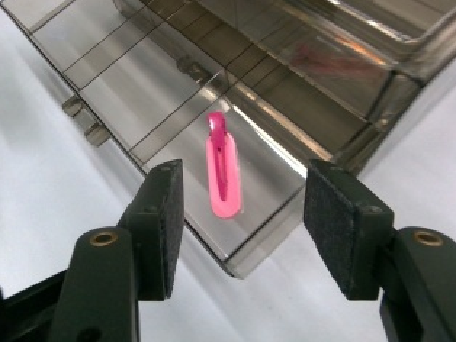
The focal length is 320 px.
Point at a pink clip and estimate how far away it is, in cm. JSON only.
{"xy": [221, 154], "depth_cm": 15.4}
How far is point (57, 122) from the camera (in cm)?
22.8
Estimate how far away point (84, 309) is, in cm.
5.0
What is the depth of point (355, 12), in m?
0.10
